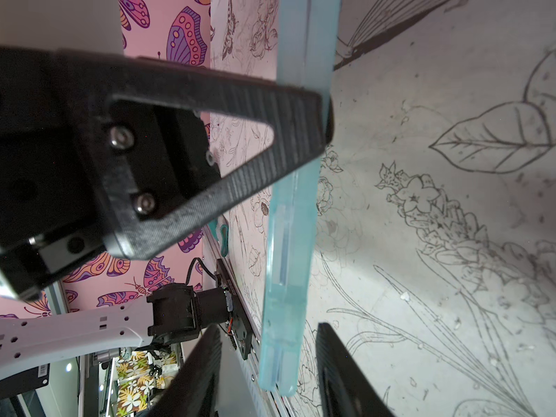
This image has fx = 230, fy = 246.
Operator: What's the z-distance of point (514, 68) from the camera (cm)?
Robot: 9.3
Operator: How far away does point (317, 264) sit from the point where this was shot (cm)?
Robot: 21.5
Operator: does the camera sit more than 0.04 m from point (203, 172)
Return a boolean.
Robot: True
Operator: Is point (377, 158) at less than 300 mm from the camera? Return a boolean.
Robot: True
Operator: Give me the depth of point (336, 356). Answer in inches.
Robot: 3.0
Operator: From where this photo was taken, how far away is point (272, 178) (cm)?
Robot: 7.0
